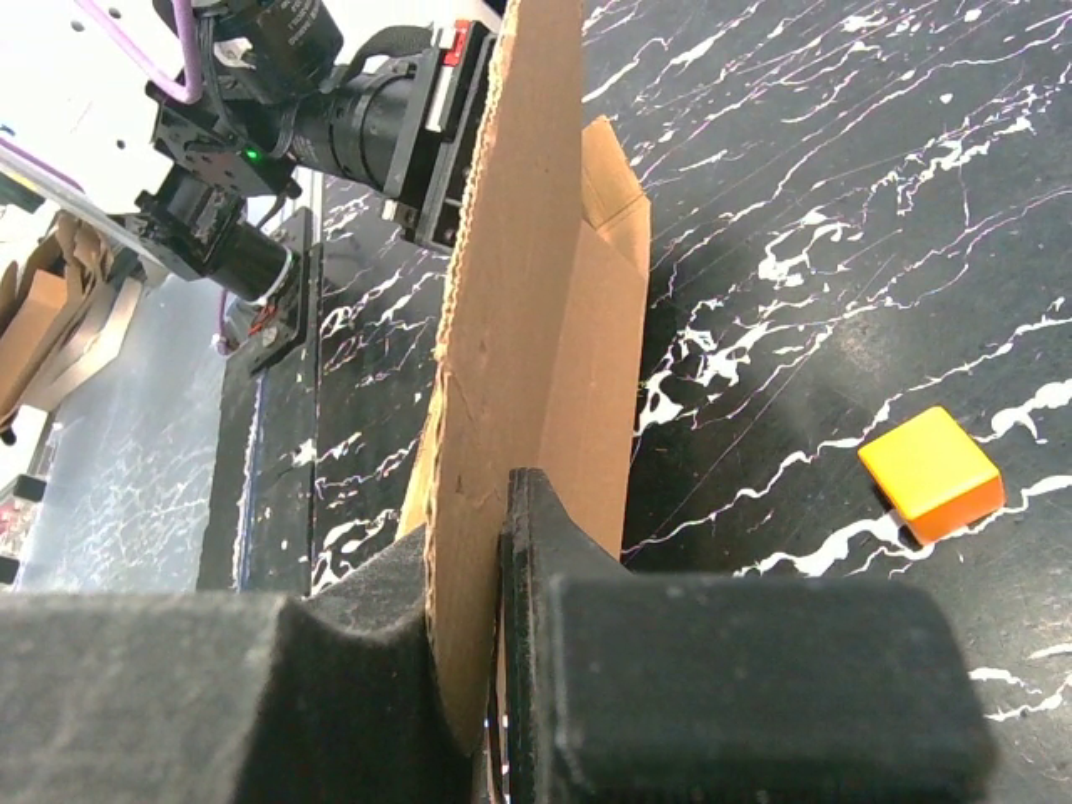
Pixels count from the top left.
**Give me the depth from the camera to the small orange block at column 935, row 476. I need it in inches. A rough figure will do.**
roughly 8 in

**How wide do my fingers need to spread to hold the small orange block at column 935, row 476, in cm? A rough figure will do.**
roughly 3 cm

